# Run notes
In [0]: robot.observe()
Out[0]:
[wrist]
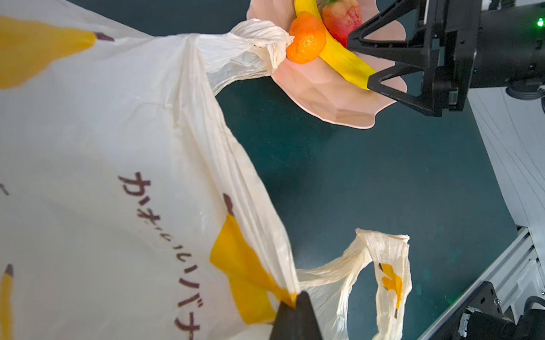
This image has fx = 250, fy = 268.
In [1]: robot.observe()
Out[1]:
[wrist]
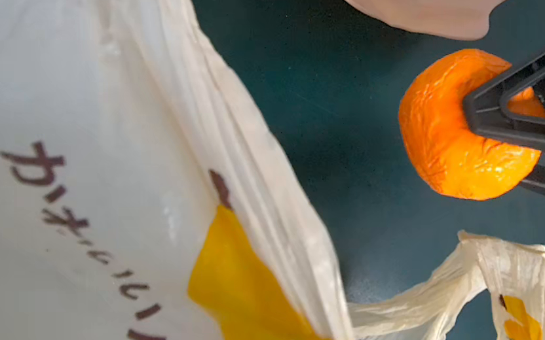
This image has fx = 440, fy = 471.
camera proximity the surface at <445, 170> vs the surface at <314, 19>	The surface at <445, 170>.
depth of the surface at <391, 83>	32.4 cm.
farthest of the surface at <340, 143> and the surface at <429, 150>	The surface at <340, 143>.
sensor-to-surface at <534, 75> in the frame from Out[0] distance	16.4 cm.
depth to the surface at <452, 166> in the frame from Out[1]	16.9 cm.
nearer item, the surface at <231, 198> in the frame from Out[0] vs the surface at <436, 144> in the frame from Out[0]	The surface at <231, 198> in the frame from Out[0].
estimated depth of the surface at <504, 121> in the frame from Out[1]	15.9 cm.
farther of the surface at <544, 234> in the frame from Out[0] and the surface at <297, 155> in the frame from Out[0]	The surface at <544, 234> in the frame from Out[0].
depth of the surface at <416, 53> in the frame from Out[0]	19.0 cm.
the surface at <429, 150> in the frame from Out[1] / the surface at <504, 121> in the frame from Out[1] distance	3.1 cm.
